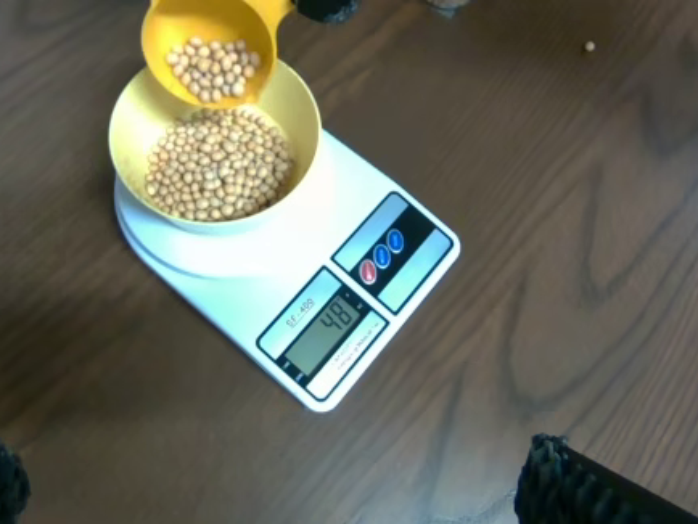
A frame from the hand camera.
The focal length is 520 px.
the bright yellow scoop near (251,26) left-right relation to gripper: Left.
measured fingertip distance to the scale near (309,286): 0.24 metres.
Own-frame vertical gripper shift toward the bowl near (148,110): Up.
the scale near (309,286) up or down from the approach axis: Down.
